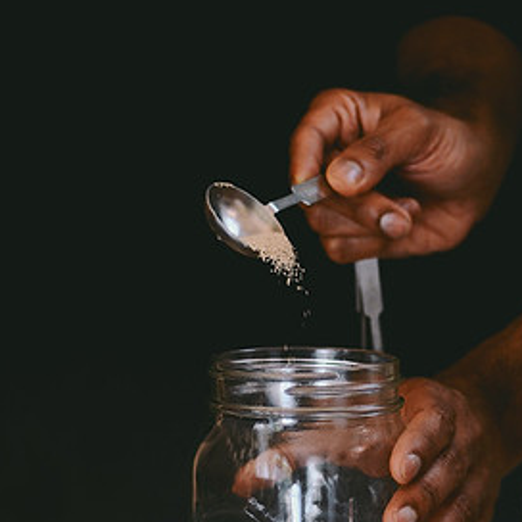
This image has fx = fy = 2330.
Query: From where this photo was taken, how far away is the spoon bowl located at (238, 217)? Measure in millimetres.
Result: 1111mm
